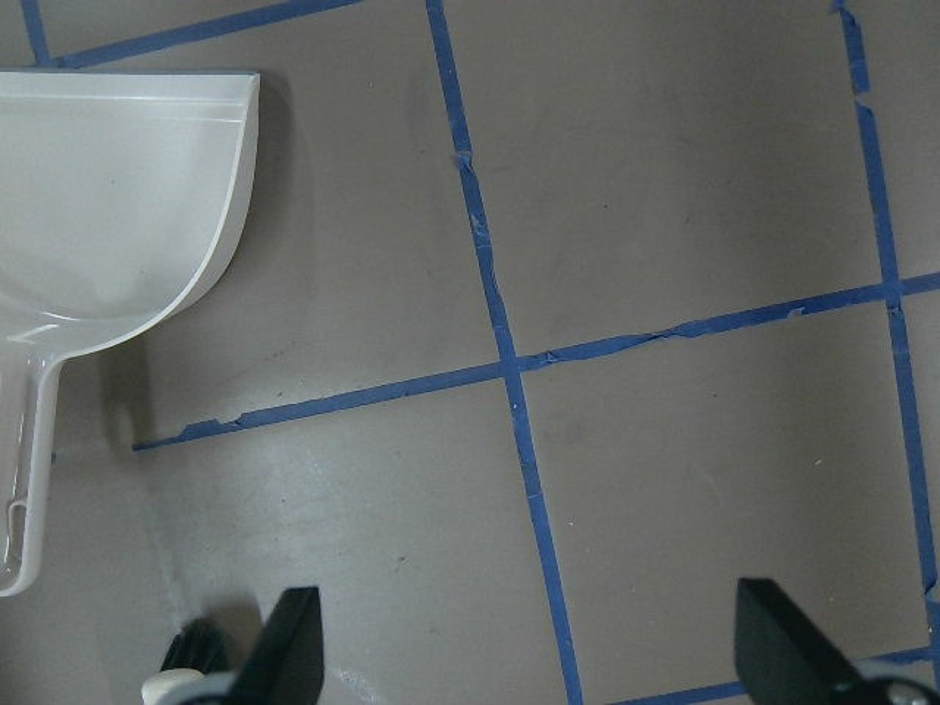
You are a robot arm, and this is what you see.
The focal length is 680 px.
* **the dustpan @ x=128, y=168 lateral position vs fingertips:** Left: 22.6 centimeters
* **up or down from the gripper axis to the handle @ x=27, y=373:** Up
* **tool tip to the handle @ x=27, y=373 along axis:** 22.5 centimeters
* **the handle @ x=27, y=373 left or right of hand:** Left
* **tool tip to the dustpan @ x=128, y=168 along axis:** 27.9 centimeters
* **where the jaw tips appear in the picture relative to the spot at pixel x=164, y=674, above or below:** Above
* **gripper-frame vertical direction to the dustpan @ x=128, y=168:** Up
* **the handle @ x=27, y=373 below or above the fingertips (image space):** Above
